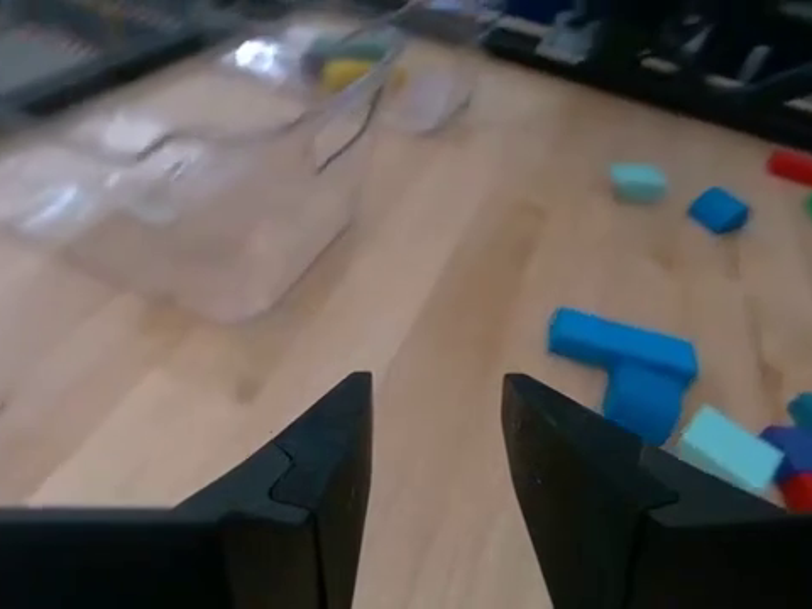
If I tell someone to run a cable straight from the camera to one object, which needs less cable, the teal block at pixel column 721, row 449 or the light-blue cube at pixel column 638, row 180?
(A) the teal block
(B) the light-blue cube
A
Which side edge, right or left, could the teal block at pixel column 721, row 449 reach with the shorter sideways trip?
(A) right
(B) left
A
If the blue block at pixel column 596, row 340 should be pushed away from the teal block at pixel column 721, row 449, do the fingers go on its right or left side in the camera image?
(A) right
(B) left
A
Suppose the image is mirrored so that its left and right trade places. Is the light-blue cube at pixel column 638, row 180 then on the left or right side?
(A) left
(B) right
A
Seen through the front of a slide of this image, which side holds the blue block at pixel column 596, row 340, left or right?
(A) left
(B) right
B
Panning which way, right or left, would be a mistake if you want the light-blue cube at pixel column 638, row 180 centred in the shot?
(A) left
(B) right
A
